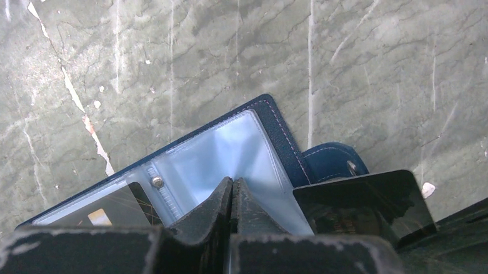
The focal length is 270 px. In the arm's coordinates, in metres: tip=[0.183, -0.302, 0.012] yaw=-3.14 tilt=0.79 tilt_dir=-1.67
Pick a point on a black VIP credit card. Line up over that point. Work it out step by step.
Black VIP credit card: pixel (123, 208)
Going straight down, the gripper lands at: (232, 180)
Offset right in the image ≈ -0.058 m
Offset up in the image ≈ -0.013 m
Image right, in the arm's axes = (cos(yaw), sin(yaw)) = (cos(-3.14), sin(-3.14)) = (-1.000, -0.002)
Image up, in the arm's axes = (-sin(yaw), cos(yaw)) = (0.002, -1.000)
Move = offset right × image right + offset up × image up = -0.058 × (-1.000, -0.002) + (-0.013) × (0.002, -1.000) = (0.058, 0.013) m
Goal = tip + move = (0.183, -0.302) + (0.058, 0.013) = (0.241, -0.289) m
Length of the move = √(0.058² + 0.013²) = 0.059 m
Lined up to begin with (within 0.02 m)? 0.059 ≥ 0.02, so no
